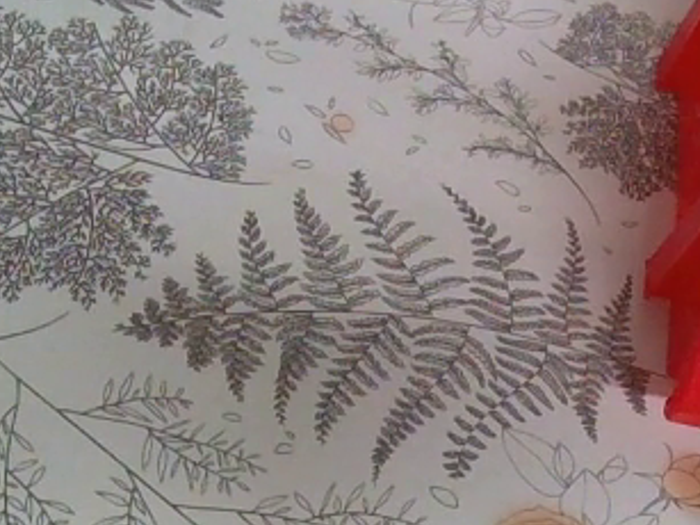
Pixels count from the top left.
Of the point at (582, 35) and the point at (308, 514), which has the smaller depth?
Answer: point at (308, 514)
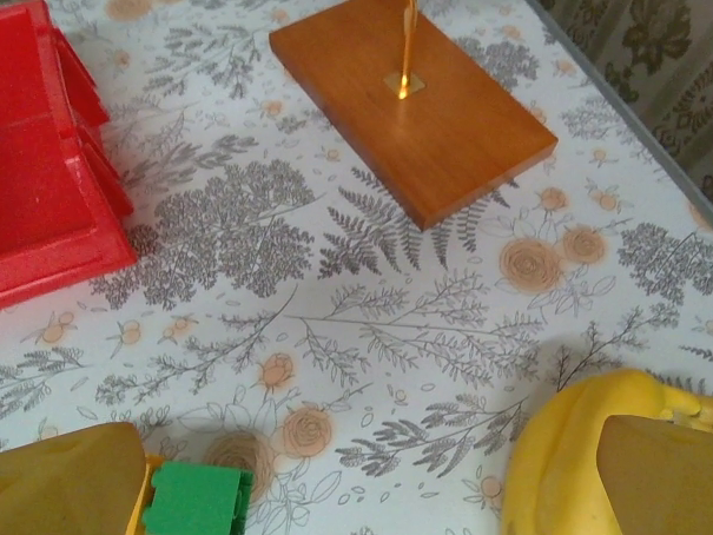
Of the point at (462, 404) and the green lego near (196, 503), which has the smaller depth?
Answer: green lego near (196, 503)
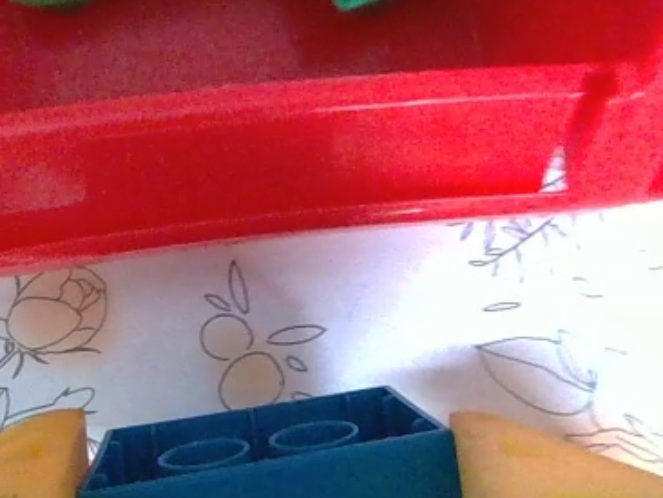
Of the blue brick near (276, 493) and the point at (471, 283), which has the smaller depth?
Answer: blue brick near (276, 493)
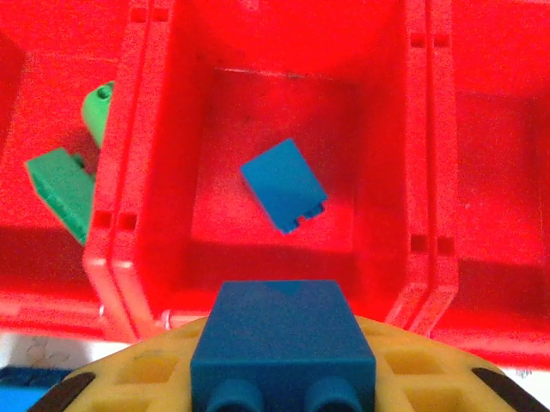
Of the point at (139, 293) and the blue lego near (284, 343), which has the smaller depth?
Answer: blue lego near (284, 343)
